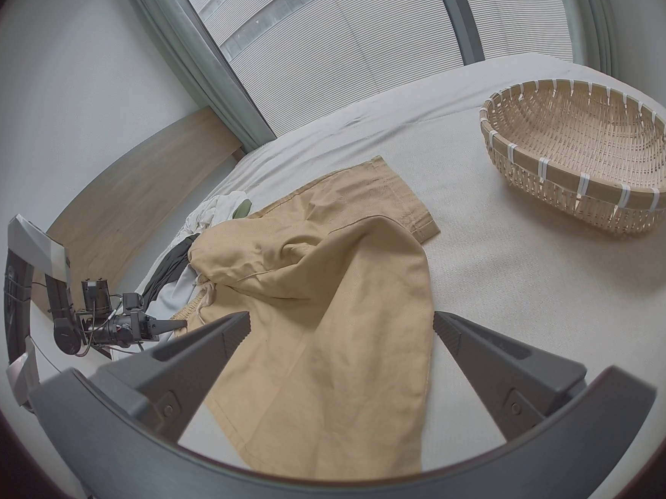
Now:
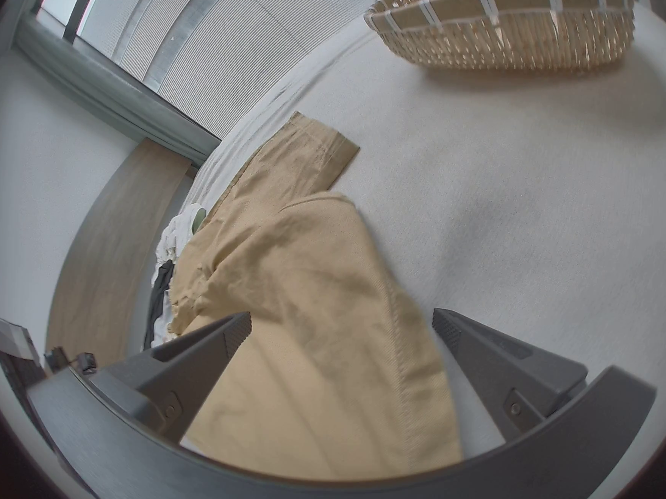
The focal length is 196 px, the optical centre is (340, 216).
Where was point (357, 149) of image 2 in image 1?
[438, 232]
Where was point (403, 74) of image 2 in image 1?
[486, 173]
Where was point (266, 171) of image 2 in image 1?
[341, 204]
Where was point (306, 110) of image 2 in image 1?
[387, 158]
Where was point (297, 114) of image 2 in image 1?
[380, 159]
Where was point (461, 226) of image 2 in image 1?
[504, 323]
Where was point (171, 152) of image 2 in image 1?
[227, 128]
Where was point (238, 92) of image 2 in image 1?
[308, 100]
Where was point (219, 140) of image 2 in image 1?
[274, 135]
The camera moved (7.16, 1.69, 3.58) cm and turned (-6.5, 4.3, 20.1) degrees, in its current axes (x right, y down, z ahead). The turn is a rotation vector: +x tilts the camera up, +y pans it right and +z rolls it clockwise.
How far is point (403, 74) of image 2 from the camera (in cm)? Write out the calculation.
Match in image 1: (486, 173)
Lens distortion: too large to triangulate
Estimated depth: about 18.2 cm
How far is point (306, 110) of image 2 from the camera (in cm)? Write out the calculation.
Match in image 1: (387, 158)
Lens distortion: too large to triangulate
Estimated depth: about 31.2 cm
